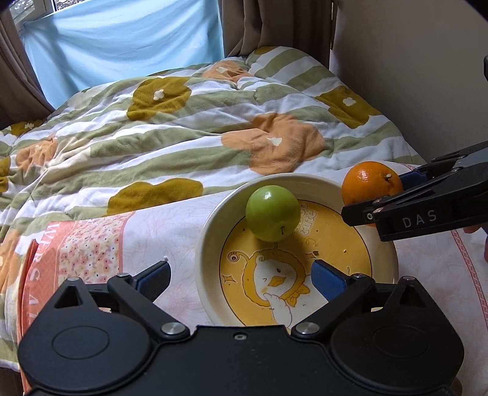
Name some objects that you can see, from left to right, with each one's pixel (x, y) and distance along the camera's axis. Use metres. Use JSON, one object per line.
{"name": "floral striped blanket", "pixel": [166, 136], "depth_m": 0.625}
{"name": "yellow and white plate", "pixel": [242, 279], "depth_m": 0.216}
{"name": "green apple", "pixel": [273, 213], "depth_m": 0.205}

